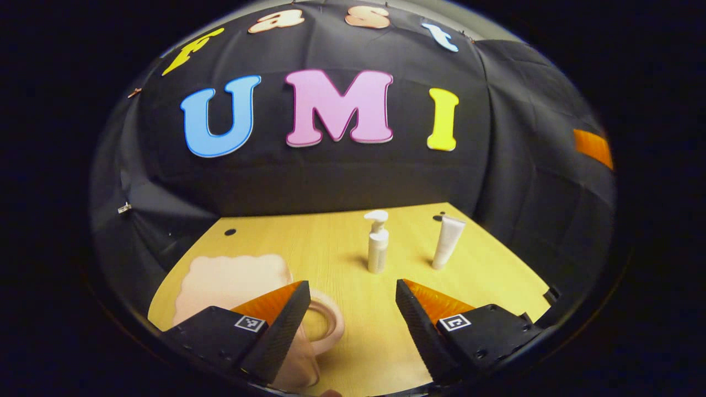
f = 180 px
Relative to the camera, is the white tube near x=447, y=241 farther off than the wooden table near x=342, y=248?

no

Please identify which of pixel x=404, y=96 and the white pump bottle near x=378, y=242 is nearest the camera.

the white pump bottle near x=378, y=242

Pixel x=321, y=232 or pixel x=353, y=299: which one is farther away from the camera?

pixel x=321, y=232

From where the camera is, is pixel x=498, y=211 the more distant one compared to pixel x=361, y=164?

yes

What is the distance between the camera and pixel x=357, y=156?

about 0.626 m

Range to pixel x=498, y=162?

about 0.681 m

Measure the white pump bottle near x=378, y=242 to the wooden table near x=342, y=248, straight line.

about 0.191 m

